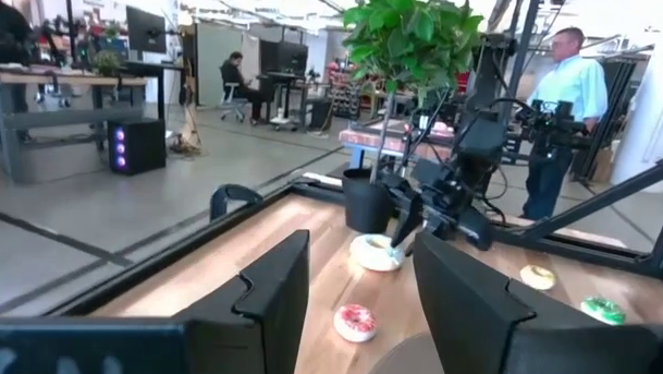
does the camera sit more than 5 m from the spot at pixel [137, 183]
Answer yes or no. no
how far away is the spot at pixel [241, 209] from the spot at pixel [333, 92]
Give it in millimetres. 4584 mm
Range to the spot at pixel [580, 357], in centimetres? 4.5 cm
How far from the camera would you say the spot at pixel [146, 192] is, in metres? 3.072 m
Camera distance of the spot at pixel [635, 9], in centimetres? 339.1 cm
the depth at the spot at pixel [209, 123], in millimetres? 5323 mm
